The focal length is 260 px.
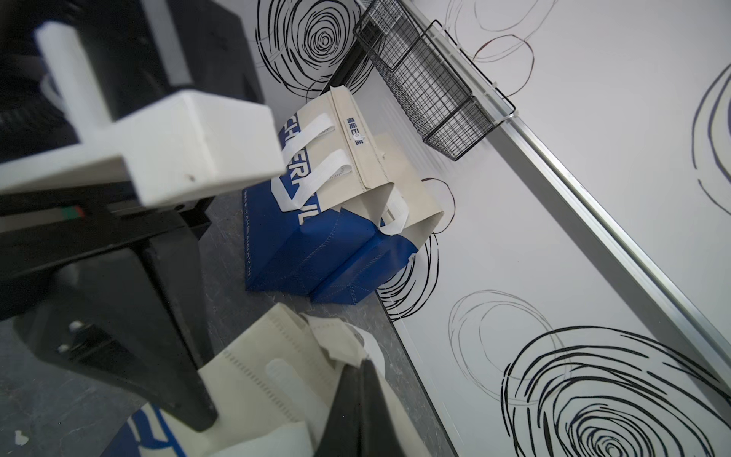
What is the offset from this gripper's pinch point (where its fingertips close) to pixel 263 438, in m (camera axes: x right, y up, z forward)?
(-0.040, -0.032, 0.012)

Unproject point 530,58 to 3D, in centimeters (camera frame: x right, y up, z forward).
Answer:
(32.0, 29.2, 47.3)

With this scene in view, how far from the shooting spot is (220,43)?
0.064 metres

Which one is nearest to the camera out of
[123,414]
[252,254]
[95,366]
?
[95,366]

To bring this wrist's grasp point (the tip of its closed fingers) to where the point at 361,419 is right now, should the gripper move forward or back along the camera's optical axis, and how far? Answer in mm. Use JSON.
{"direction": "back", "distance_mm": 27}

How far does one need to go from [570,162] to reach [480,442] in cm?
52.1

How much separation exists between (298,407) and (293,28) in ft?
2.242

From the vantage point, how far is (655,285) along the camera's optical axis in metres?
0.352

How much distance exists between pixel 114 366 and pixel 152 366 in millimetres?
29

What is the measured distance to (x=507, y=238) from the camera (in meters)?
0.495

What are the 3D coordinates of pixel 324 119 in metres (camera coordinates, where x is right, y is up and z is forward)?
(-0.048, 0.140, 0.356)

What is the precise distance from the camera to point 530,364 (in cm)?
47.0

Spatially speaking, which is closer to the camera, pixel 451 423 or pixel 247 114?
pixel 247 114

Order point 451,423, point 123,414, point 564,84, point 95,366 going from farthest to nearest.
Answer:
point 451,423
point 564,84
point 123,414
point 95,366

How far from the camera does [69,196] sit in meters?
0.092

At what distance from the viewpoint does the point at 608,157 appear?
0.404 m

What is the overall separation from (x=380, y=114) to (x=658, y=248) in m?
0.574

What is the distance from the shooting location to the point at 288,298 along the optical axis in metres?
0.434

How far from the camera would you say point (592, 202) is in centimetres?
38.6

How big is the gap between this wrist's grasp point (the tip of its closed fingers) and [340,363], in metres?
0.019

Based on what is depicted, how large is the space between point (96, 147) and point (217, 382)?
0.303 feet

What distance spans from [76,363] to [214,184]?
0.115 m

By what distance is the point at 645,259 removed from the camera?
1.162 ft

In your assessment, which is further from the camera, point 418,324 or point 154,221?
point 418,324

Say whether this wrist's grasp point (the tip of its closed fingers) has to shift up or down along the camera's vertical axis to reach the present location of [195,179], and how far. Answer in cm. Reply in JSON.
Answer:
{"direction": "up", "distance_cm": 6.1}

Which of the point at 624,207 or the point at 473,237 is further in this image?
the point at 473,237

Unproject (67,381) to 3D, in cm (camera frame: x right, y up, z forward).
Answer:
(-26.0, -12.9, 22.8)
